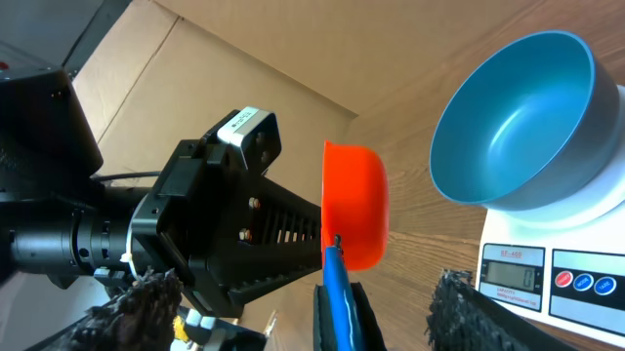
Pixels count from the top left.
Could you estimate how far the white scale at (x=552, y=247) is from the fingertips of the gripper? Report lengths in centimetres. about 28 cm
Could you estimate how far the blue bowl at (x=523, y=142) is from the fingertips of the gripper? Report lengths in centimetres. about 33 cm
Could you estimate how far the display at (x=513, y=276) is from the fingertips of the gripper? Report lengths in centimetres. about 29 cm
